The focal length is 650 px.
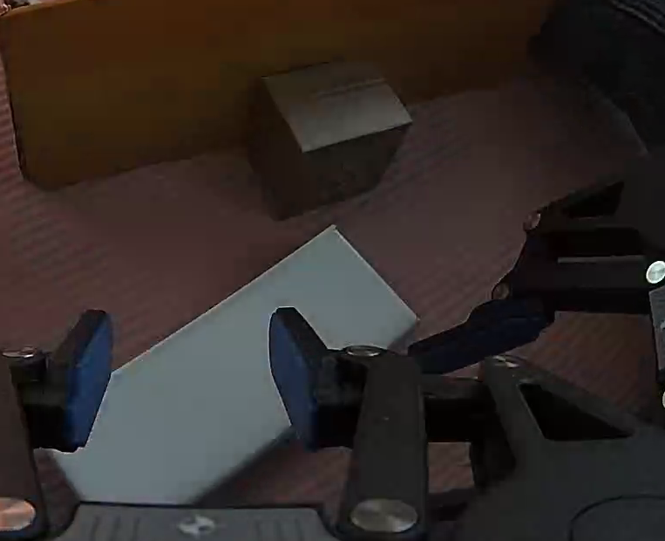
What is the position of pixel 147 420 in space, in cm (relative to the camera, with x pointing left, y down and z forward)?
(6.7, 5.8, 23.4)

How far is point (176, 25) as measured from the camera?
0.228m

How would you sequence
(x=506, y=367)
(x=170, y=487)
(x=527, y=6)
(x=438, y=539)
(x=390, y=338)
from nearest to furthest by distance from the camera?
(x=438, y=539)
(x=506, y=367)
(x=170, y=487)
(x=390, y=338)
(x=527, y=6)

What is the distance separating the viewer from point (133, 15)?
214 mm

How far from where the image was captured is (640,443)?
0.078 metres

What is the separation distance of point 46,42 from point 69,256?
0.108 meters

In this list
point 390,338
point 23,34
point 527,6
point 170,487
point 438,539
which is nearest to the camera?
point 438,539

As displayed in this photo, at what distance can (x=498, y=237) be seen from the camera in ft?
1.140

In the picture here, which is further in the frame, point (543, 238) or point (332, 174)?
point (332, 174)

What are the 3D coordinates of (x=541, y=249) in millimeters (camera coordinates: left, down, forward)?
(-73, -6, 217)

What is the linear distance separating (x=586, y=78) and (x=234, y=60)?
0.815ft

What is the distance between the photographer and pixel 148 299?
0.283 m

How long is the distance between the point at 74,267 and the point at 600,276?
0.219 m

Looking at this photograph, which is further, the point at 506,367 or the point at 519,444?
the point at 506,367

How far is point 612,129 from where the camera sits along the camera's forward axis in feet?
1.352

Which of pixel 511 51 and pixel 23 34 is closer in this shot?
pixel 23 34

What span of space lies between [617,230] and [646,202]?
0.043 feet

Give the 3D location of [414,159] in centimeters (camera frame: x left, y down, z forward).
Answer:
(-4.6, -6.0, 35.5)

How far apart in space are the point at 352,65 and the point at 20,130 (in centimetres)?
15.5

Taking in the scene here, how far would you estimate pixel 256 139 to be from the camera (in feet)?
1.013

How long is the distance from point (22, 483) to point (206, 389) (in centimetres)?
18.3

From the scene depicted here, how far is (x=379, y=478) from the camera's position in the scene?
0.073 m

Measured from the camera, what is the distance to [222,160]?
1.055ft
